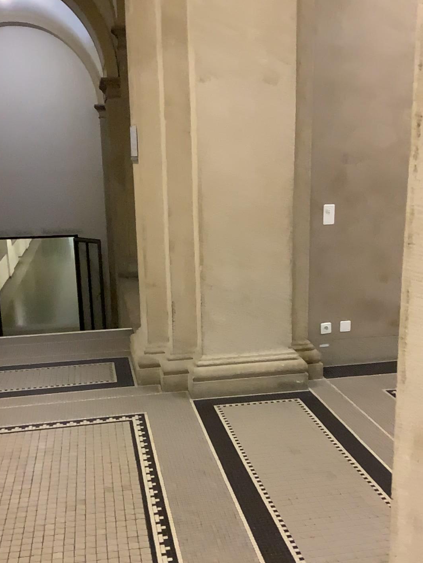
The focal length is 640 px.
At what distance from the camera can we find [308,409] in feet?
13.3

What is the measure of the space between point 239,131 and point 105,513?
8.02 ft

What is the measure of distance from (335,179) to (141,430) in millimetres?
2240

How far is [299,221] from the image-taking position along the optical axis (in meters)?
4.47

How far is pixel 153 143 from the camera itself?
4.37 meters

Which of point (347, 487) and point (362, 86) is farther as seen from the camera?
point (362, 86)

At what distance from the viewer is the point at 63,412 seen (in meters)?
4.06

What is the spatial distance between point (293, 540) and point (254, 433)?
3.62 ft

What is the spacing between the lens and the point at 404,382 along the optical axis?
1087mm

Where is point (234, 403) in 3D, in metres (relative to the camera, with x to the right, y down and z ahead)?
(0.15, 0.81, 4.17)

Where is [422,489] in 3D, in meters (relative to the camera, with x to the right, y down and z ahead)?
(0.35, 0.35, 1.06)

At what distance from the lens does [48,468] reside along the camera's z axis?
329 cm

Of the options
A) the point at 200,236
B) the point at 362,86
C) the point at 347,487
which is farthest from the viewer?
the point at 362,86

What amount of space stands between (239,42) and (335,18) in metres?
0.87

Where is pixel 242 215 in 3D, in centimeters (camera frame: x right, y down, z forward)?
(20, -43, 418)

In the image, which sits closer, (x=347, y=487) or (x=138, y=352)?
(x=347, y=487)

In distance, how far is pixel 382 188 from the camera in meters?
4.77

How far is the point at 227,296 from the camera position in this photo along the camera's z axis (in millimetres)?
4271

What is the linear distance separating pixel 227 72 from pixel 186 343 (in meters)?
1.80

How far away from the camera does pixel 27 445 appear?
358 centimetres

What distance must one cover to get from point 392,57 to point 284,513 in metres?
3.28

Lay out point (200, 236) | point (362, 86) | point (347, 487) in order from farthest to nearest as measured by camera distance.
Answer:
point (362, 86)
point (200, 236)
point (347, 487)
